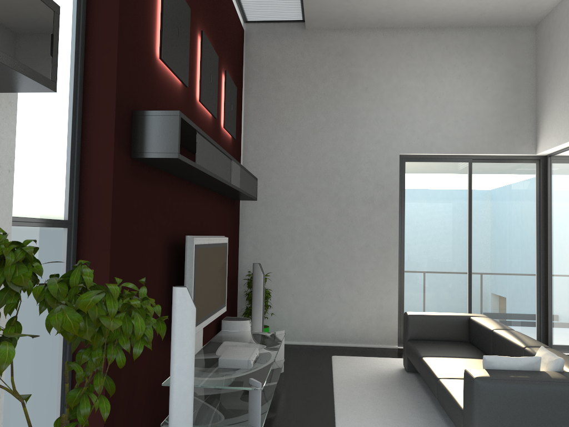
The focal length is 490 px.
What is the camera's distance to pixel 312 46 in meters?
7.10

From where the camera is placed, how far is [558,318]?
641 centimetres

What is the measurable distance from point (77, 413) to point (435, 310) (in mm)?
6305

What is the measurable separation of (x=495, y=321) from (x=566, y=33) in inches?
143

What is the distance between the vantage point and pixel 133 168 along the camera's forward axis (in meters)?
3.15

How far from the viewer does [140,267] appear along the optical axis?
10.8ft

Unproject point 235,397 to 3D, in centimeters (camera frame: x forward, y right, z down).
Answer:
(417, -42, 155)

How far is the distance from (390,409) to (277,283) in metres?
2.94

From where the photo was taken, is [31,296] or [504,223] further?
[504,223]

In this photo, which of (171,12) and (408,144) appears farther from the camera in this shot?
(408,144)

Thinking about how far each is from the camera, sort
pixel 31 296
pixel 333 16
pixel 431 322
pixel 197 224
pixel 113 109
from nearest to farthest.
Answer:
pixel 31 296
pixel 113 109
pixel 197 224
pixel 431 322
pixel 333 16

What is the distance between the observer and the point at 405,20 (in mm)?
6777

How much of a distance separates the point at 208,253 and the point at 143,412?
1.43m

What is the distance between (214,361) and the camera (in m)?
4.20

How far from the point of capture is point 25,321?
2394 millimetres

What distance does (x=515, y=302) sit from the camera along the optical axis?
22.4 feet

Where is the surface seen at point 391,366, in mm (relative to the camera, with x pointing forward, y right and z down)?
(5775, 1254, 1794)

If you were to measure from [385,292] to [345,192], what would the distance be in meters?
1.50

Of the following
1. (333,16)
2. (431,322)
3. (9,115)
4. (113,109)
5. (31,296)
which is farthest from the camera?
(333,16)

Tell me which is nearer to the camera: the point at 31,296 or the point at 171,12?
the point at 31,296

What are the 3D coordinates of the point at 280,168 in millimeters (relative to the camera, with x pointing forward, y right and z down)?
(7057, -60, -641)

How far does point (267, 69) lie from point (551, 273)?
4.83 metres

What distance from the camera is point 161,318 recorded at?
1.30m
